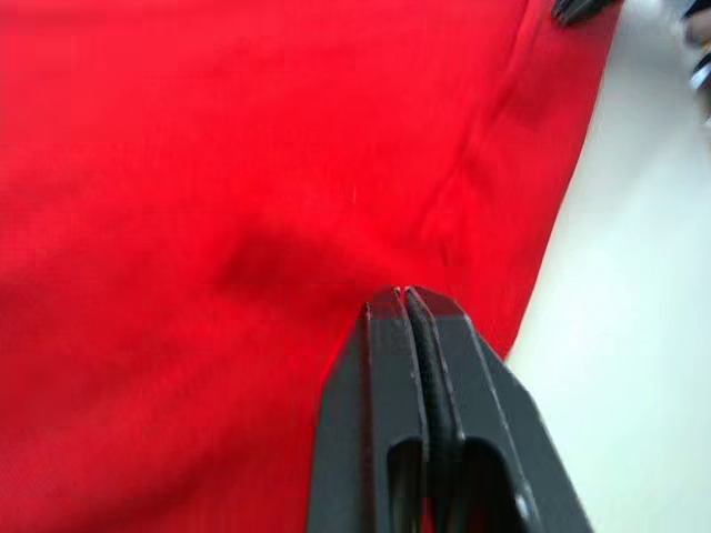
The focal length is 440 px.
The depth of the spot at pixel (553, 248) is 5.5 inches.
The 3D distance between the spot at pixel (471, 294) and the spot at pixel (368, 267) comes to 1.3 inches.
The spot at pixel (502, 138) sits 6.1 inches from the camera.
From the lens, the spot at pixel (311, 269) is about 4.1 inches away.
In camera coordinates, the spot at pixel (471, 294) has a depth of 4.6 inches.
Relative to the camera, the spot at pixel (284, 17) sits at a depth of 6.5 inches.
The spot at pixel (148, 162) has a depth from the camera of 5.1 inches.
